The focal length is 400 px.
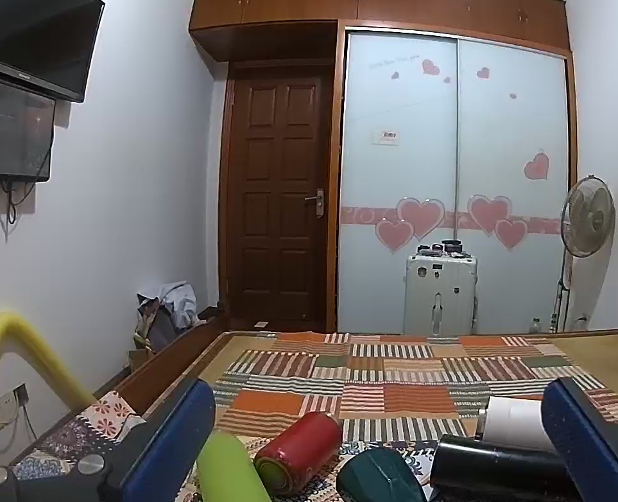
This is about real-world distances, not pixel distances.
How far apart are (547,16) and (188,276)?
10.309 feet

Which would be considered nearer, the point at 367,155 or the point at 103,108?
the point at 103,108

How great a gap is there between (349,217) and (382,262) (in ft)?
1.11

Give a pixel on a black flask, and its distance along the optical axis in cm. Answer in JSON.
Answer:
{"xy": [501, 471], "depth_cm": 30.8}

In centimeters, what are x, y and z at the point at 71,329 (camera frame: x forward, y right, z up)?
(141.2, -100.9, -30.6)

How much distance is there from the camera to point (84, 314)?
1.52 metres

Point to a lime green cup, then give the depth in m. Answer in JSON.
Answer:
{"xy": [241, 500], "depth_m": 0.283}

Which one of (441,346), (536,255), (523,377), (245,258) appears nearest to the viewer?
(523,377)

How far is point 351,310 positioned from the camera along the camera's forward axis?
2.40 m

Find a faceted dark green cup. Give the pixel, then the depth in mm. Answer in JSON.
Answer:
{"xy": [386, 487], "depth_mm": 293}

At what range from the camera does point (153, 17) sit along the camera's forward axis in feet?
6.03

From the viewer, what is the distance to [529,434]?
347mm

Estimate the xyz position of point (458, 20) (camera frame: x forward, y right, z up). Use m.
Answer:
(2.104, 0.893, 1.509)

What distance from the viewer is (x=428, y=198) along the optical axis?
2.28 m

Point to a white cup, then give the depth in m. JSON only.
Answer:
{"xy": [514, 420], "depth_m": 0.366}

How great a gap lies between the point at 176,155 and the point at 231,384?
183.0 cm

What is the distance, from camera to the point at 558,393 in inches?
3.45

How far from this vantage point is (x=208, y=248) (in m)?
3.11

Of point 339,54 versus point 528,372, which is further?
point 339,54

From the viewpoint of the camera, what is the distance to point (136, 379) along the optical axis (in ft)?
2.80

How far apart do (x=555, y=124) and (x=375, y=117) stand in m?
1.19
